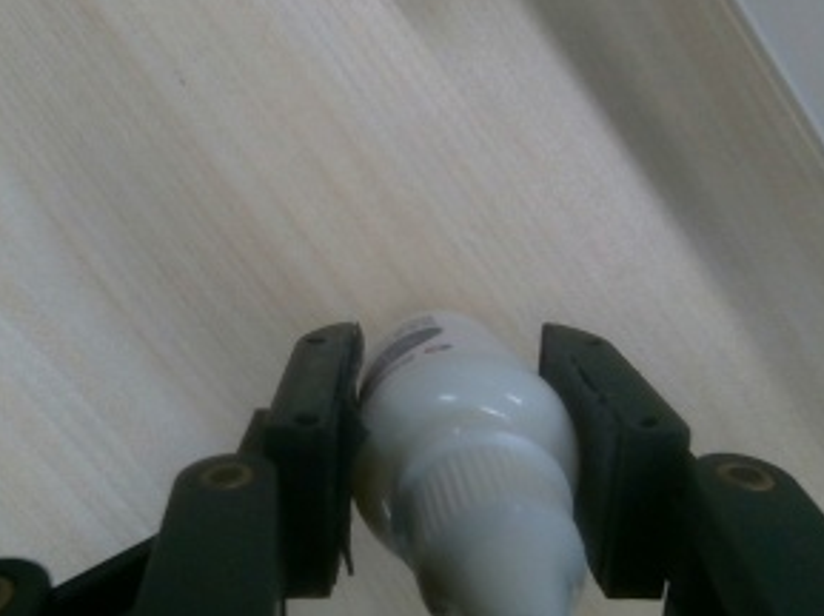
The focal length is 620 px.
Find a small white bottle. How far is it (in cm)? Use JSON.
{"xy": [469, 460], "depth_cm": 7.2}
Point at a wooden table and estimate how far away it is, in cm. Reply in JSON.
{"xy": [69, 203], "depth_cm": 13.0}
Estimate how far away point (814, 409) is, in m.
0.146
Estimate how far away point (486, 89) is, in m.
0.129
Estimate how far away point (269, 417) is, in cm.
7.7
